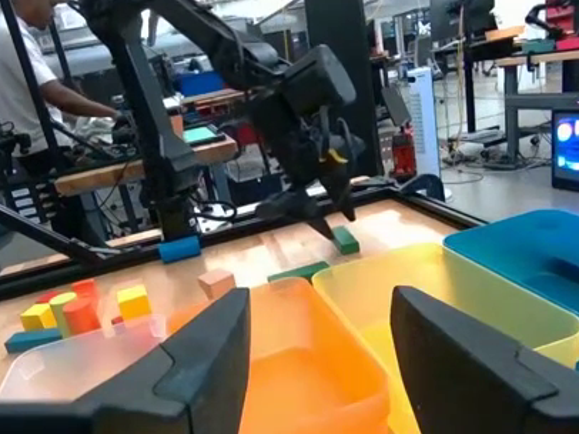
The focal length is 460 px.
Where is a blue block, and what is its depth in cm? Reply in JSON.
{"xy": [183, 249], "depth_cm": 75.7}
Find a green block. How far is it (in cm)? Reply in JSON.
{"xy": [345, 241], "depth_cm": 66.0}
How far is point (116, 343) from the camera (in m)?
0.42
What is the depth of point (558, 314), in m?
0.29
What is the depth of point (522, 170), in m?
3.41
